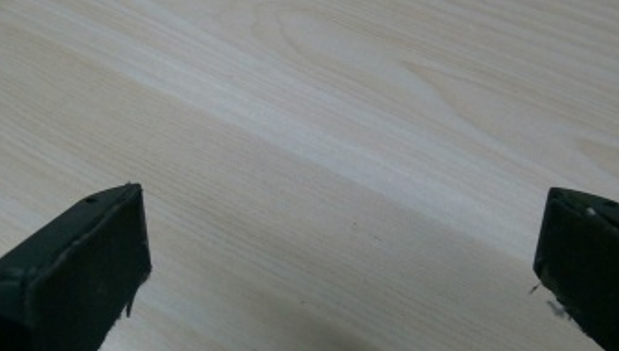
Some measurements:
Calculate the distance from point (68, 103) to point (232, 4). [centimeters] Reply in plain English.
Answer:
They're about 9.6 cm apart.
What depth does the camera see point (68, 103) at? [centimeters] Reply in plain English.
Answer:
It's about 18.7 cm away.
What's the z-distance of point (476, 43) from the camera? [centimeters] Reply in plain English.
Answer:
Maybe 20.3 cm.
